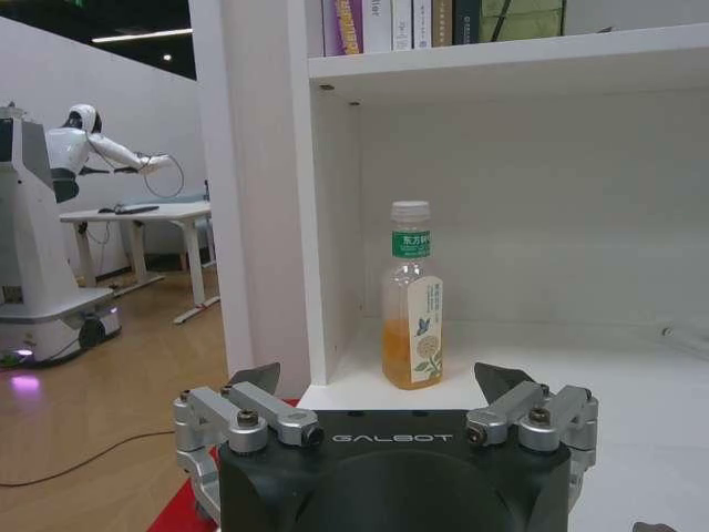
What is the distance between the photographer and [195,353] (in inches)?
94.75

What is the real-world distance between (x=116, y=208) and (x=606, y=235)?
353.2 centimetres

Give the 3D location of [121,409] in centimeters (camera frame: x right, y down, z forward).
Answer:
(-101.1, 60.3, 187.3)

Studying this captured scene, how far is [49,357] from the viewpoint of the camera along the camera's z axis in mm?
2266

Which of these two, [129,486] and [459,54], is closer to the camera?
[459,54]

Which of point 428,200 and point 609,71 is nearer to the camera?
point 609,71

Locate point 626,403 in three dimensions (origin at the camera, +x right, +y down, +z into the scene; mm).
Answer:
(275, 136, 437)

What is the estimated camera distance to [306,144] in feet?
1.425

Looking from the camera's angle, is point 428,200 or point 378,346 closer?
point 378,346

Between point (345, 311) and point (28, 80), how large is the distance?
13.160ft

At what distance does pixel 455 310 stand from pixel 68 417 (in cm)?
187.3

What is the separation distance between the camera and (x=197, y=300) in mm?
3066

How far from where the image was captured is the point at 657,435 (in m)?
0.385

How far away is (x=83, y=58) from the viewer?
12.401ft

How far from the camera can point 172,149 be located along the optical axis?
4.789 m

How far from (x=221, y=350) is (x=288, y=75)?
200.2 cm

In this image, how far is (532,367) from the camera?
52.1cm
